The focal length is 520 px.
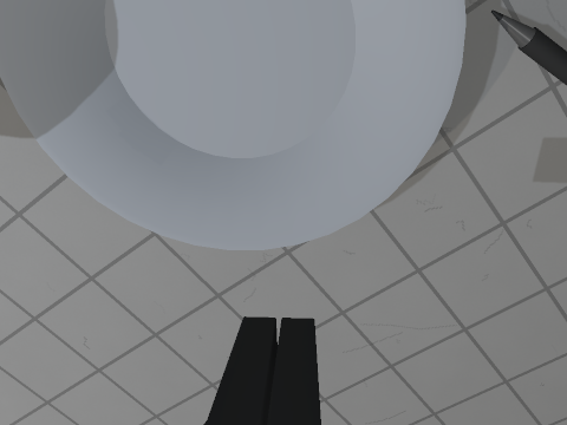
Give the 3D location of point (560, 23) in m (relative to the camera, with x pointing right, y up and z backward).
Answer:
(0.088, 0.060, -0.162)

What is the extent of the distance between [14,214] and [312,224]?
0.120 m

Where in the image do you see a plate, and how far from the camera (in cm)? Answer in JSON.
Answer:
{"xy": [232, 105], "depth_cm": 18.2}

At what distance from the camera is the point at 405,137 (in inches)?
6.71

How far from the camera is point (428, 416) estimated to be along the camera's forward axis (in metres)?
0.251

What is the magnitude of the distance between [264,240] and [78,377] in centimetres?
13.1

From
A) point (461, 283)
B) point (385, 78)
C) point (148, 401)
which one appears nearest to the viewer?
point (385, 78)

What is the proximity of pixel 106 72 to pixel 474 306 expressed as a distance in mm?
168

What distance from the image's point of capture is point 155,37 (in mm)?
173

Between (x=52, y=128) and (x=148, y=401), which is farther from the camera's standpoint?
(x=148, y=401)

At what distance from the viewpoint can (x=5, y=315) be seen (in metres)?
0.244

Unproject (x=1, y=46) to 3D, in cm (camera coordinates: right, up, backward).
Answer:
(-8.7, 5.1, -16.8)

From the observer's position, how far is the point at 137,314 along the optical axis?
0.236 metres

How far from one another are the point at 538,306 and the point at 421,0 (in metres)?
0.137

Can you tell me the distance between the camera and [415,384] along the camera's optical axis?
24.2cm

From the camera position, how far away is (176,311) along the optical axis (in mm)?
233

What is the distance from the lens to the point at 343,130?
7.02 inches
